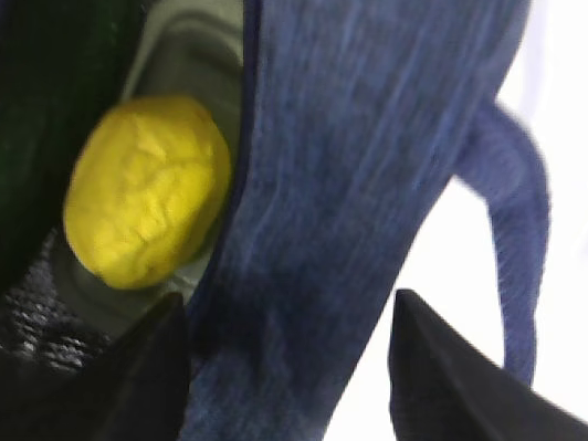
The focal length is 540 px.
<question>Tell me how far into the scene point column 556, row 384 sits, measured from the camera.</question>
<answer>It's about 30.4 centimeters away.</answer>
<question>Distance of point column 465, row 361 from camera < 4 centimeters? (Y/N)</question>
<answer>N</answer>
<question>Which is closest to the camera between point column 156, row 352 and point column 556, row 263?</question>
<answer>It's point column 156, row 352.</answer>
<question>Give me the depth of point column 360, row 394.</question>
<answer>30.6 centimeters, roughly.</answer>
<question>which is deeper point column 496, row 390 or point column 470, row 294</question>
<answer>Looks like point column 470, row 294.</answer>
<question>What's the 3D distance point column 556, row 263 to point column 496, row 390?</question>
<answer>I'd say 24.0 centimeters.</answer>
